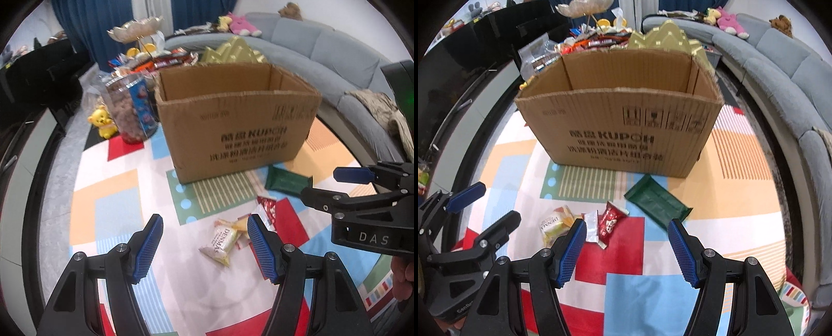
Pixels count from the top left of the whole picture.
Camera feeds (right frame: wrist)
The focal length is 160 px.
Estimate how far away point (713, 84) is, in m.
0.133
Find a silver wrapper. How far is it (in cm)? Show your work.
Location: (592, 229)
Edge pixels: (591, 211), (591, 242)
Apparent size = 242 - 211 = 31 px
True size ≈ 4.2 cm
Distance from the camera = focal length * true size / apparent size = 160 * 4.2 / 31 = 21.7 cm
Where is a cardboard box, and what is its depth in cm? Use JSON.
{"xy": [620, 130], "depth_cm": 16.9}
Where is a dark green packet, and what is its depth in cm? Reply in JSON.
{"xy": [657, 204], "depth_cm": 22.5}
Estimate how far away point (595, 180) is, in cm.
26.0
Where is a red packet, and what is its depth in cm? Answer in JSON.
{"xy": [609, 220], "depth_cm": 21.0}
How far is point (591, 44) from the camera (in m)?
0.312
